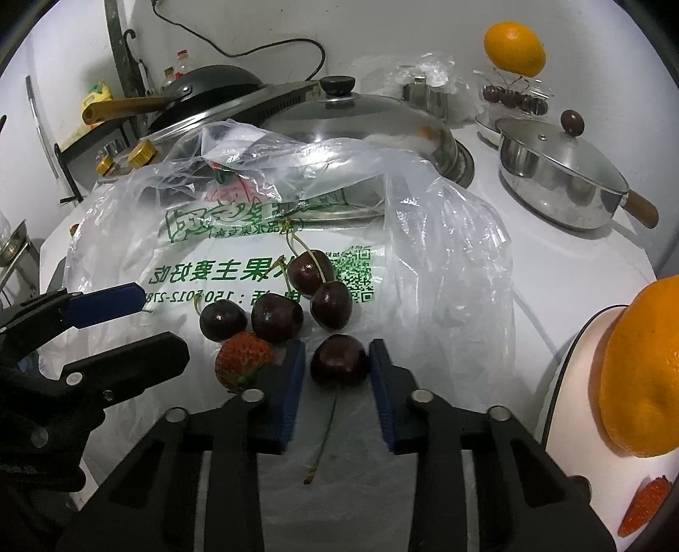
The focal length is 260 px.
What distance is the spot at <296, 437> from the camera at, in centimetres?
Approx. 11.0 centimetres

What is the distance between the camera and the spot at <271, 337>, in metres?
Approx. 0.134 metres

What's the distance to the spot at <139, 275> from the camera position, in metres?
Approx. 0.196 metres

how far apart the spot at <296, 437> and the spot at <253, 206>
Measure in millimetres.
Approx. 178 millimetres

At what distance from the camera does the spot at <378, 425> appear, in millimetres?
Approx. 110 millimetres

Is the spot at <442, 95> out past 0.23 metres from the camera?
Yes

